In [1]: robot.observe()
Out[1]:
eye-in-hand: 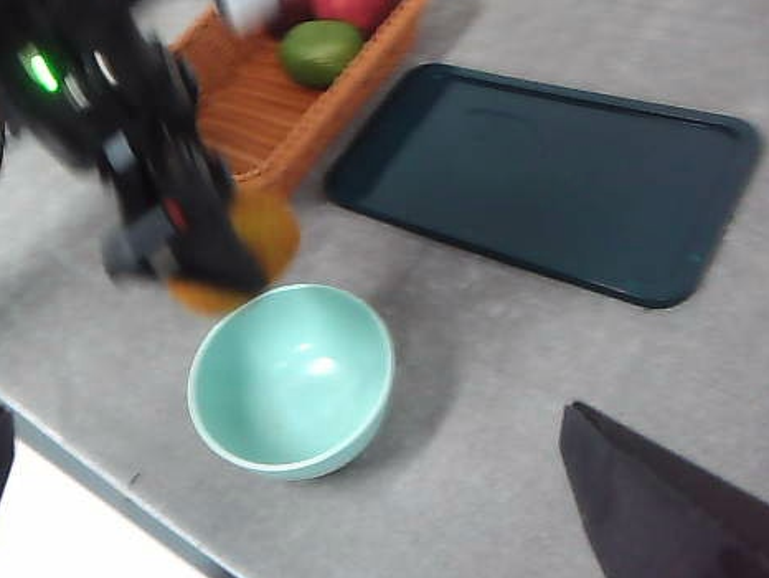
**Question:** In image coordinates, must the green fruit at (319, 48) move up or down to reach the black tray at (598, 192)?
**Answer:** down

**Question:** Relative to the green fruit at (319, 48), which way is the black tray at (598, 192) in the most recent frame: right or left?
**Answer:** right

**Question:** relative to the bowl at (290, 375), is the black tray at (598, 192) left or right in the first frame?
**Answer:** right

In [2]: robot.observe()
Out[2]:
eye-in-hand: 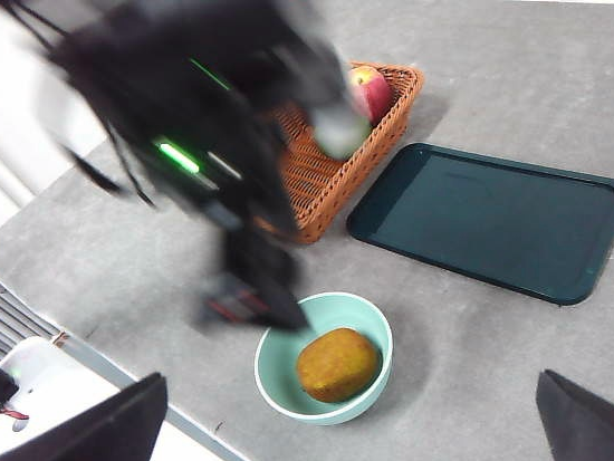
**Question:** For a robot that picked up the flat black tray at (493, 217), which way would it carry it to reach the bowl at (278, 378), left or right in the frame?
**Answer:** left

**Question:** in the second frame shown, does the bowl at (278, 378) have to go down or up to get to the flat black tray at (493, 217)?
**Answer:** up

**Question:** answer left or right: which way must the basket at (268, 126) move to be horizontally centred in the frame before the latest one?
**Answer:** right

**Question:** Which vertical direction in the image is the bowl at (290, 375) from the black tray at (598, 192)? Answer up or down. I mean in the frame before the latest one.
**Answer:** down

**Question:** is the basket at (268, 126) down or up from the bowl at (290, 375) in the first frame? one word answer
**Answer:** up

